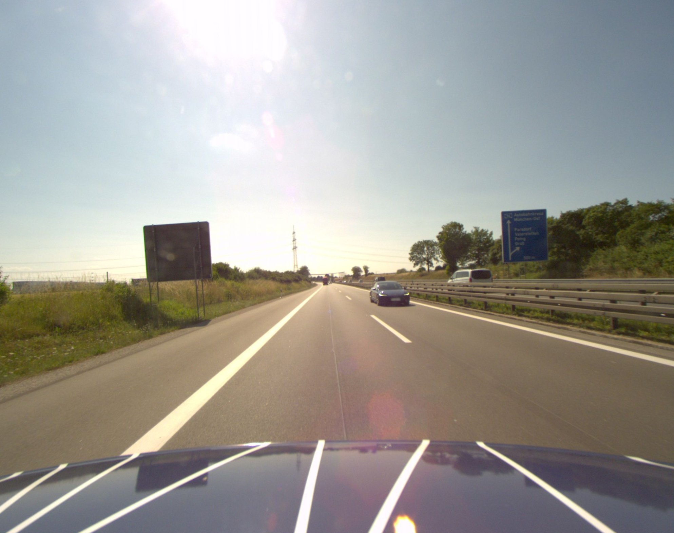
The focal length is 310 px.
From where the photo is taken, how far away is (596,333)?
7944 mm

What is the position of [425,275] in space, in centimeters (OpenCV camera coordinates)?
(2151, 233, 7744)

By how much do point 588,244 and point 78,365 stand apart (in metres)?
43.2

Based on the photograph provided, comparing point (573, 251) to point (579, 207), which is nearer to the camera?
point (573, 251)

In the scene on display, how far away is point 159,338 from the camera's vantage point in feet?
33.1

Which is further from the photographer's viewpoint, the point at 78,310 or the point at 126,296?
the point at 126,296

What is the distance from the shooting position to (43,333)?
855 centimetres

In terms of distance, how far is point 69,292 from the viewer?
34.3ft

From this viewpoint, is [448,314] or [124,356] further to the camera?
[448,314]

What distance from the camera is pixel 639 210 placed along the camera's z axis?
95.6 feet

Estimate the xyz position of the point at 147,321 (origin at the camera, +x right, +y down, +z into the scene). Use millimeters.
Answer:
(-8145, 2360, 12645)

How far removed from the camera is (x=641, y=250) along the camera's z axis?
26871mm

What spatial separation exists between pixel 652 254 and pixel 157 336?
3414 centimetres

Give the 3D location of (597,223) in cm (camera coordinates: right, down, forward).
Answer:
(2633, -419, 3316)

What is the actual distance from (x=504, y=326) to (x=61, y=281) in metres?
16.1

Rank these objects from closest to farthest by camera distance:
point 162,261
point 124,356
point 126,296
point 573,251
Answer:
point 124,356 → point 126,296 → point 162,261 → point 573,251

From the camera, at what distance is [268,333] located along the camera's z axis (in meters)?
9.85

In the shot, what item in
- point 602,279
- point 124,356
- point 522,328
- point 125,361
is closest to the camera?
point 125,361

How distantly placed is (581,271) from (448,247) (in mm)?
27398

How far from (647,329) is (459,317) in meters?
5.74

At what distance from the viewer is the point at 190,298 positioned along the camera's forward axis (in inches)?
721

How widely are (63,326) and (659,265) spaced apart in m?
36.4

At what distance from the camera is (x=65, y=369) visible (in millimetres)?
6306
